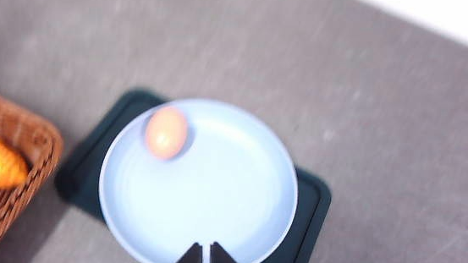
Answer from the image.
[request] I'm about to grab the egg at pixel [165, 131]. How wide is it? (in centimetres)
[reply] Probably around 4.3 centimetres.
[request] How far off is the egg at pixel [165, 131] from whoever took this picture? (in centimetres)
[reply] Around 39.5 centimetres.
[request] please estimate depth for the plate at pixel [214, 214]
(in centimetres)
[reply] It's roughly 39.6 centimetres from the lens.
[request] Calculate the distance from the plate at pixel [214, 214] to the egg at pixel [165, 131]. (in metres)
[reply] Approximately 0.100 metres.
